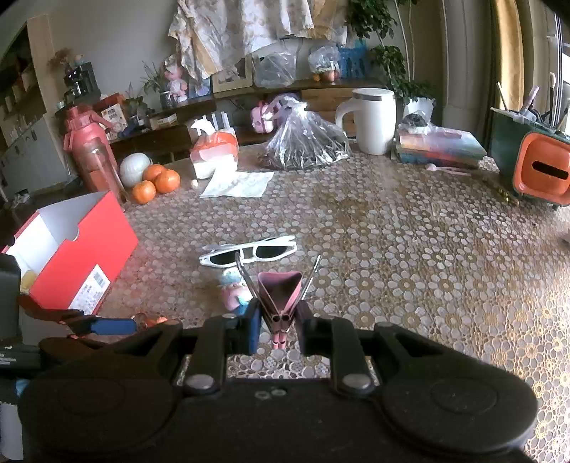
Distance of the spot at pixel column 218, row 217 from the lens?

Roughly 42.9 centimeters.

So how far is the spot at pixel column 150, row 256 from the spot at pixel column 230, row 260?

Roughly 14.4 centimeters.

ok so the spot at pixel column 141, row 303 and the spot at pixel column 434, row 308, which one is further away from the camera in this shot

The spot at pixel column 141, row 303.

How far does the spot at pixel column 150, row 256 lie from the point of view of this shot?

Roughly 37.9 centimeters.

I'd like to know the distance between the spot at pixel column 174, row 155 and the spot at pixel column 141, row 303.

Roughly 194.0 centimeters.

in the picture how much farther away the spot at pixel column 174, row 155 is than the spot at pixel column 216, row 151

Roughly 143.4 centimeters.

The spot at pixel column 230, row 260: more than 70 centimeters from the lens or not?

No.

